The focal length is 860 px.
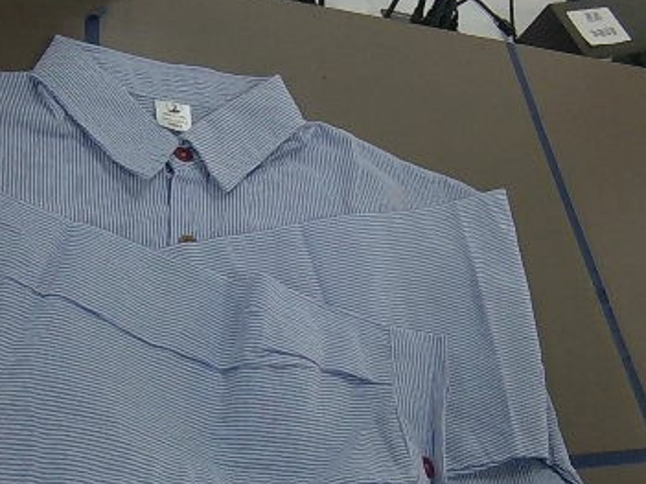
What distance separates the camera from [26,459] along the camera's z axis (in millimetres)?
426

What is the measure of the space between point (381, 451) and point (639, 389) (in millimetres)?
258

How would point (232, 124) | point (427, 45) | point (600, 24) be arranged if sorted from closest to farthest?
point (232, 124)
point (427, 45)
point (600, 24)

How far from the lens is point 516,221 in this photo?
70.1 cm

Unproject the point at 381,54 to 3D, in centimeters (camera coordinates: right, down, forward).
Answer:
(5.0, -15.9, 73.3)

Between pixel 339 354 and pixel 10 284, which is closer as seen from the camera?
pixel 10 284

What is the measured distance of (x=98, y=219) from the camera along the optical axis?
0.525 metres

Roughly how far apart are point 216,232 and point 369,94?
0.209 metres

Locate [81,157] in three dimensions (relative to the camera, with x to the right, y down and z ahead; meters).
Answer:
(-0.154, -0.054, 0.545)

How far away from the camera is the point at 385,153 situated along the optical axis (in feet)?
2.202

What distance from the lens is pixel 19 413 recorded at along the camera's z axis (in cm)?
43.7

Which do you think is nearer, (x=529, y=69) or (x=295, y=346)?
(x=295, y=346)

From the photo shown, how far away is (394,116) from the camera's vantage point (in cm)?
70.1

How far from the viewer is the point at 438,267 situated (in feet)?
2.070

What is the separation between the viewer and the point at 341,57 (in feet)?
2.323

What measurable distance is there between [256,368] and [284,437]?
0.146ft

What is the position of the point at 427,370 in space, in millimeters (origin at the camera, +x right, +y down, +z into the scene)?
(71, 87, 576)

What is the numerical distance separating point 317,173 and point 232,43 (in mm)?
125

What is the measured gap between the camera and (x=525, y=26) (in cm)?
104.7

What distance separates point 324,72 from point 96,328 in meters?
0.308

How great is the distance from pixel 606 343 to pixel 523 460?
0.484 feet

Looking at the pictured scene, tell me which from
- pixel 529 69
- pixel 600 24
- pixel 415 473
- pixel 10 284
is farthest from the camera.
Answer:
pixel 600 24
